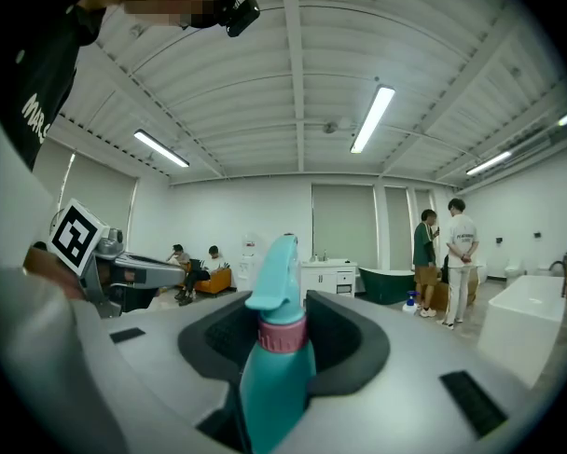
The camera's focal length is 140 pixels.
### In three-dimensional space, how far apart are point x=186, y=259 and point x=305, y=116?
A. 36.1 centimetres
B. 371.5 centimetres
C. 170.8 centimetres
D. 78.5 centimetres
B

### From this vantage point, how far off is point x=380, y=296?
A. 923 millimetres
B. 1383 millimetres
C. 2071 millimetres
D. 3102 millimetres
C

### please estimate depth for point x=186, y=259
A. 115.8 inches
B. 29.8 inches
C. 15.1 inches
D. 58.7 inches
A

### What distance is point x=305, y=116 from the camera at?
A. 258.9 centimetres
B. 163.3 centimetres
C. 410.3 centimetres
B

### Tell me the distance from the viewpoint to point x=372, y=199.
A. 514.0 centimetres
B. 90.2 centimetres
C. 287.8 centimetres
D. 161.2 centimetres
C

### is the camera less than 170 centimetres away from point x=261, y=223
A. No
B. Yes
A

